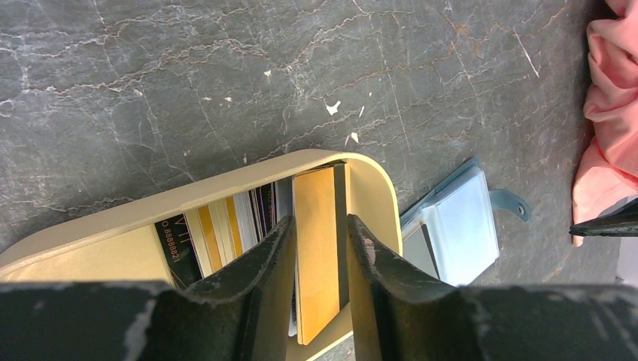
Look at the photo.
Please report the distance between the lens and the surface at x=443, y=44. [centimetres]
24.5 centimetres.

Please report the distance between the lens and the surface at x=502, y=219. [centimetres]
33.4 centimetres.

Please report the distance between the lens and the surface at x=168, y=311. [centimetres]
3.4 centimetres.

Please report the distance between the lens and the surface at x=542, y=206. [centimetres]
37.9 centimetres.

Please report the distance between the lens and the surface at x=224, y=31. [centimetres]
16.0 centimetres.

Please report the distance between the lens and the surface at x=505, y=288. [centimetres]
3.3 centimetres.

